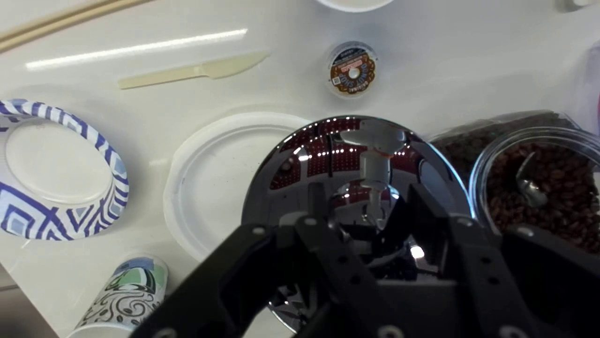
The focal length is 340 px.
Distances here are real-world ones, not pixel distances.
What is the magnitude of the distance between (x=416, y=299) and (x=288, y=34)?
28.8 cm

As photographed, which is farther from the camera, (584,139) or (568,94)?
(568,94)

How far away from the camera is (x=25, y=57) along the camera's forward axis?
0.313 m

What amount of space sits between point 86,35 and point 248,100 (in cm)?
15.3

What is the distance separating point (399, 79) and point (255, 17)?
0.155 metres

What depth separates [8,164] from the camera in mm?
348

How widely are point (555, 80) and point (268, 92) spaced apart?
0.308 metres

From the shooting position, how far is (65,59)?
317mm

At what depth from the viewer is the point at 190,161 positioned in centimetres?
35.7

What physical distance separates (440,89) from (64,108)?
1.246 ft

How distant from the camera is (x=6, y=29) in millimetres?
302

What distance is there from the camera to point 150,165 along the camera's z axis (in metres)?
0.373

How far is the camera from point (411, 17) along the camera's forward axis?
327 millimetres

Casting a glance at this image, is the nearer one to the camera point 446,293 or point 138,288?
point 446,293

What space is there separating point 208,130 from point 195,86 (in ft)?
0.147

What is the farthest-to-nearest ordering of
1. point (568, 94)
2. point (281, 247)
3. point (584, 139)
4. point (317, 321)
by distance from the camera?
point (568, 94) > point (584, 139) > point (281, 247) > point (317, 321)

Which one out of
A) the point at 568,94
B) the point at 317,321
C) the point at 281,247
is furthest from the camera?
the point at 568,94

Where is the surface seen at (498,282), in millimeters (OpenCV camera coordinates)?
(50, 29, 87)

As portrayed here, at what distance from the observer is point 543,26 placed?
0.342 metres

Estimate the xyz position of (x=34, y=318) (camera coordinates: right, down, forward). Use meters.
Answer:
(-0.777, 0.430, 0.998)

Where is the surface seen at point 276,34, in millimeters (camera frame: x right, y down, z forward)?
(-25, -127, 323)

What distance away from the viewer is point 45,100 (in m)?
0.332

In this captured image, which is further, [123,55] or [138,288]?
[138,288]
